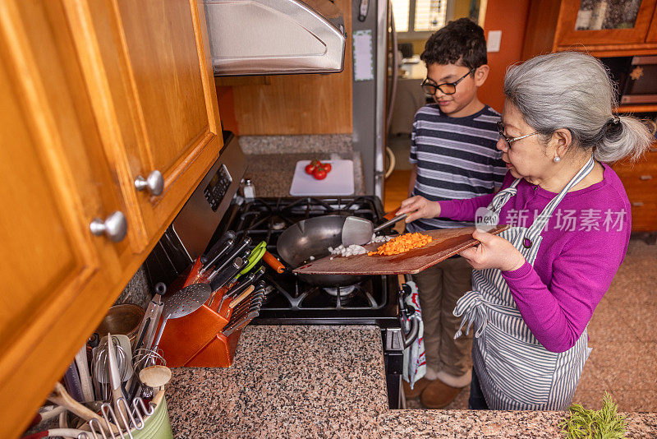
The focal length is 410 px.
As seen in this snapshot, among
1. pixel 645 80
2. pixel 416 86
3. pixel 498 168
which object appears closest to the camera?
pixel 498 168

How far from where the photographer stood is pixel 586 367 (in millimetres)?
2246

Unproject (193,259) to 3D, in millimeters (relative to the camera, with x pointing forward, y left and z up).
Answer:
(1209, 399, -118)

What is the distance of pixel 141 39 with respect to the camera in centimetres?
61

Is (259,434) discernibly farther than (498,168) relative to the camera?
No

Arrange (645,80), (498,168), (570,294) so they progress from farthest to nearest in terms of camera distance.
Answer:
1. (645,80)
2. (498,168)
3. (570,294)

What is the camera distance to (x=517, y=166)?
3.60 feet

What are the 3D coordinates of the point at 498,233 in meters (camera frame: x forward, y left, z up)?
(1.18, -0.49, -0.04)

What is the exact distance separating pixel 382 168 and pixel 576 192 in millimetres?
1731

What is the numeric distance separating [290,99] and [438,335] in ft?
5.24

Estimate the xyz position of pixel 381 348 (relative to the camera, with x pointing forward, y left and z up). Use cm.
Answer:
(109, -14, -34)

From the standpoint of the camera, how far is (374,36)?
2410 millimetres

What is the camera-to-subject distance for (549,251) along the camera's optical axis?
3.53 ft

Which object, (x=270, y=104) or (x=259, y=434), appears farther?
(x=270, y=104)

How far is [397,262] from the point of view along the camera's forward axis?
1.13 metres

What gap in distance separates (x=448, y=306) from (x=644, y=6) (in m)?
2.40

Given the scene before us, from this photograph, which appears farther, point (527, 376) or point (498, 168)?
point (498, 168)

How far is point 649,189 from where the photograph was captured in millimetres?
3107

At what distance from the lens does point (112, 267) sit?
1.71ft

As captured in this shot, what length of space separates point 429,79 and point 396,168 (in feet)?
11.3

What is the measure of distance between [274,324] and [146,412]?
490 millimetres

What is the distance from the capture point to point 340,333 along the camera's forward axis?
114cm

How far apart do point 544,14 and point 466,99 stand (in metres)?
1.75
